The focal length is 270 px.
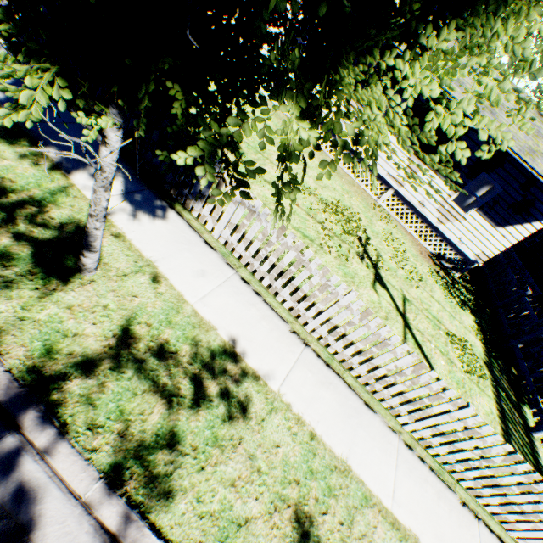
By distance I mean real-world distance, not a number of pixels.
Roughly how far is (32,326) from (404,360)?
16.2 feet

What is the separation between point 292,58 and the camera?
1.28m

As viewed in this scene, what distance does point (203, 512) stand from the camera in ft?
8.72

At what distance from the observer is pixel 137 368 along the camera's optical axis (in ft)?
10.2

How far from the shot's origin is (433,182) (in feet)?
38.5

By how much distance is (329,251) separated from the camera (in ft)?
24.5

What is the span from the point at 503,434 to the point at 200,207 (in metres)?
8.99

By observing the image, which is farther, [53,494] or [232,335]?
[232,335]

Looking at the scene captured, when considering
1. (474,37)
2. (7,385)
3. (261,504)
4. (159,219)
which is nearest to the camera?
(474,37)

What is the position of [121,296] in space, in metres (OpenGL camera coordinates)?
(-1.93, -0.32, -3.50)

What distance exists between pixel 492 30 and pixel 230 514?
4089 millimetres

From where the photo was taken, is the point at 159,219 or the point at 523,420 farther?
the point at 523,420

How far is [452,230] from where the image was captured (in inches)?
477

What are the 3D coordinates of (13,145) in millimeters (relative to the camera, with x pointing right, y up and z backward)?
(-3775, 1841, -3967)

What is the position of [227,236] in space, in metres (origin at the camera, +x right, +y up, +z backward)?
(-0.82, 0.66, -5.07)

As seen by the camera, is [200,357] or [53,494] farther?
[200,357]

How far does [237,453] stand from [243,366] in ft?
3.39

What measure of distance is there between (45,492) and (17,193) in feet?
11.4

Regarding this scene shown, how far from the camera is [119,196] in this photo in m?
4.49

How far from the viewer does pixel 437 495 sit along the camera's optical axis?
4.36 m

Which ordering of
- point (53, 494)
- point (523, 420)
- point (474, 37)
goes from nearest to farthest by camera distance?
point (474, 37) → point (53, 494) → point (523, 420)

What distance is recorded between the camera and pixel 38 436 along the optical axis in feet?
7.76

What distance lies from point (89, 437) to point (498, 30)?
3.96 m
